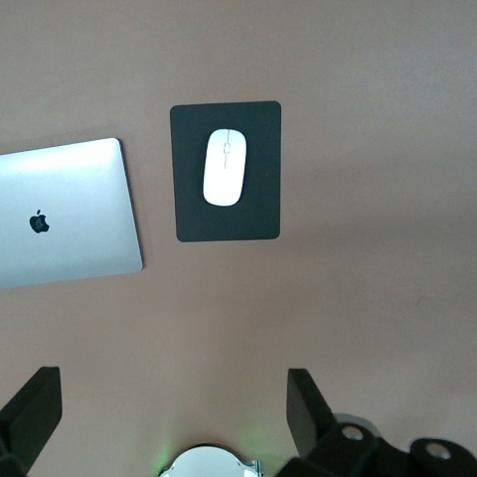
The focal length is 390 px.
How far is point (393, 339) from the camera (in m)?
0.66
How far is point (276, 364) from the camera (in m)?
0.68
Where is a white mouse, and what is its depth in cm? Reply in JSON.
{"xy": [225, 169], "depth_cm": 56.5}
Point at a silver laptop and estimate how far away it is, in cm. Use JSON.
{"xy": [43, 216], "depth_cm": 60.7}
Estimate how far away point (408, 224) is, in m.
0.61
